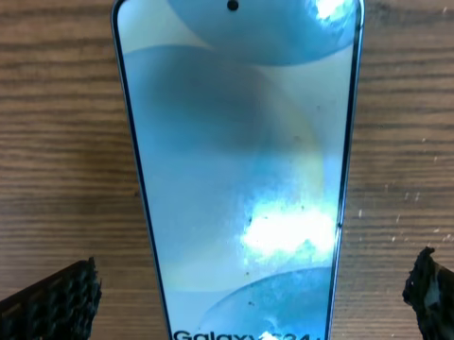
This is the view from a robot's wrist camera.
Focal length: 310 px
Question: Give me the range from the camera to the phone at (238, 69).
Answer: approx. 9.5 cm

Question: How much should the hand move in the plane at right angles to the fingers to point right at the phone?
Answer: left by 0.1 cm and up by 5.8 cm

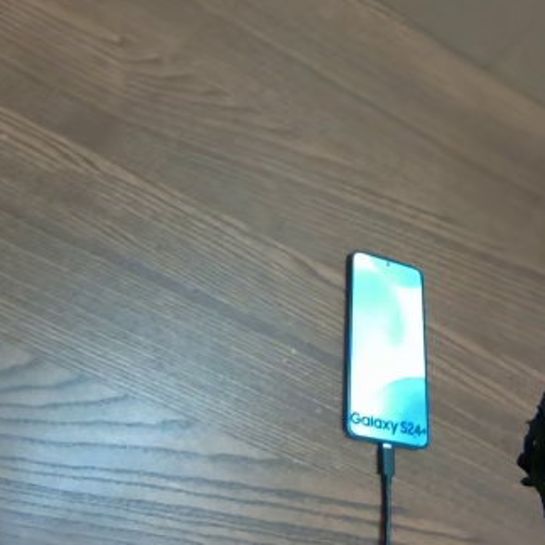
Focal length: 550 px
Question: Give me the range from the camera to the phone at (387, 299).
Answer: approx. 47.3 cm

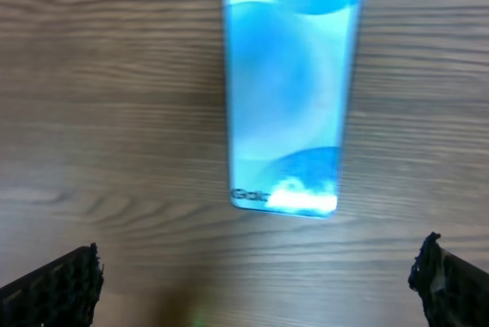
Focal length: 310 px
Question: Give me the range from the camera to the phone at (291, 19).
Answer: approx. 17.4 cm

